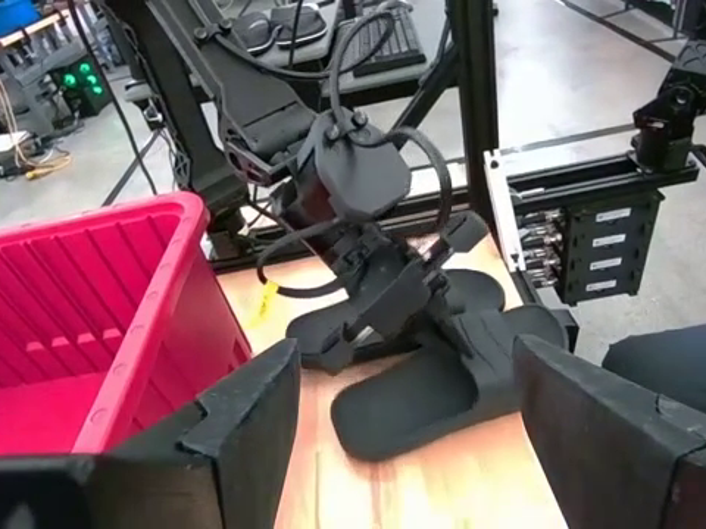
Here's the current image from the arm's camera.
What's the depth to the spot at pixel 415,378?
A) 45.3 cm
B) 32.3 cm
A)
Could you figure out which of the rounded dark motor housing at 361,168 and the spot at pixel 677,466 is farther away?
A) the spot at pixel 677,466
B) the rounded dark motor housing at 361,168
B)
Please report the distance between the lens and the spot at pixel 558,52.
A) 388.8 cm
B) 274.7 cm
A)
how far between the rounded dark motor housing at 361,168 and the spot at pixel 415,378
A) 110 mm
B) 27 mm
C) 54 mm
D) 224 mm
D)
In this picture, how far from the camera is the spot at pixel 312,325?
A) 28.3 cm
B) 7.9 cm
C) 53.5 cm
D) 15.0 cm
C)
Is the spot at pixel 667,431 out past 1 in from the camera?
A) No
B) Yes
B)
